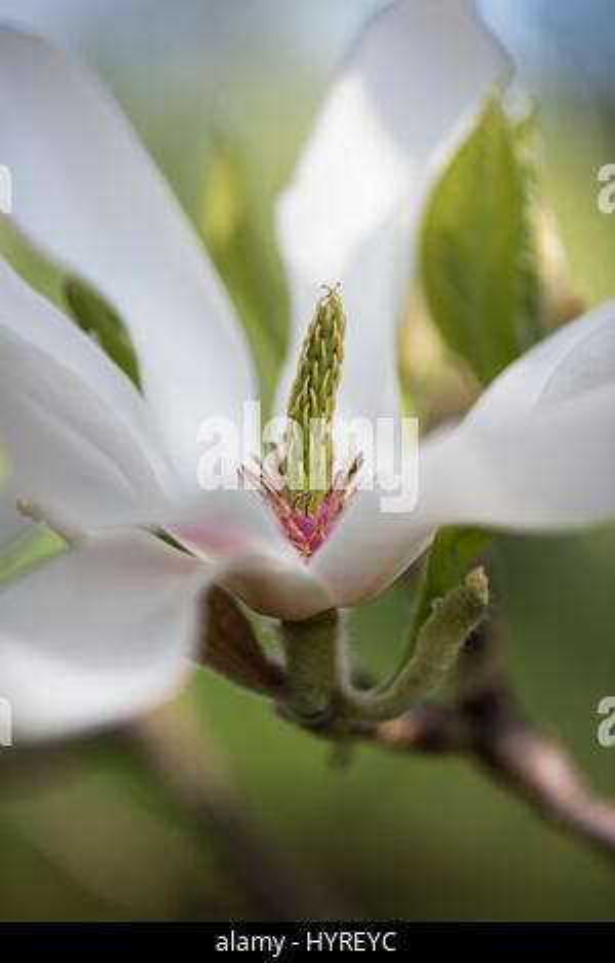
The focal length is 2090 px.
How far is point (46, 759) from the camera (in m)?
0.307
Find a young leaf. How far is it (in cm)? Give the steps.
Location: (480, 248)
Opposite edges: (480, 380), (488, 99)
Span in pixels = √((488 − 480)² + (380 − 99)²) = 281 px
True span ≈ 3.3 cm
Distance from the camera = focal length × true span ÷ span in pixels = 2090 × 3.3 ÷ 281 = 24.5 cm
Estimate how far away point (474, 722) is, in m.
0.266
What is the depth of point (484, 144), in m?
0.235
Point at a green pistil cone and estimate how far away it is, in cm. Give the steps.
Location: (314, 404)
Opposite edges: (302, 511), (331, 287)
Span in pixels = √((331 − 302)² + (511 − 287)²) = 226 px
True span ≈ 2.4 cm
Distance from the camera = focal length × true span ÷ span in pixels = 2090 × 2.4 ÷ 226 = 22.2 cm
